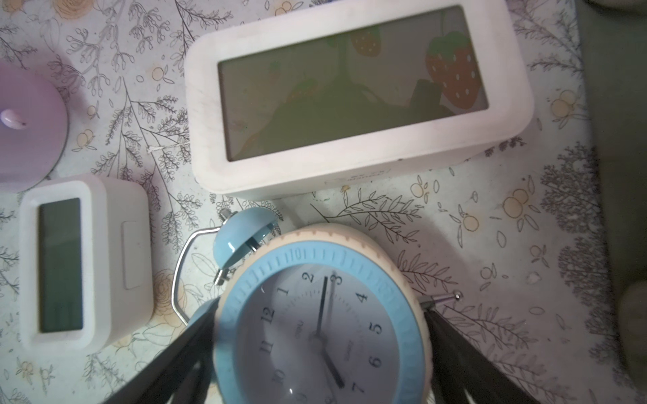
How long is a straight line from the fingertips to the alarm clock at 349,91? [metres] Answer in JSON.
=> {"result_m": 0.093}
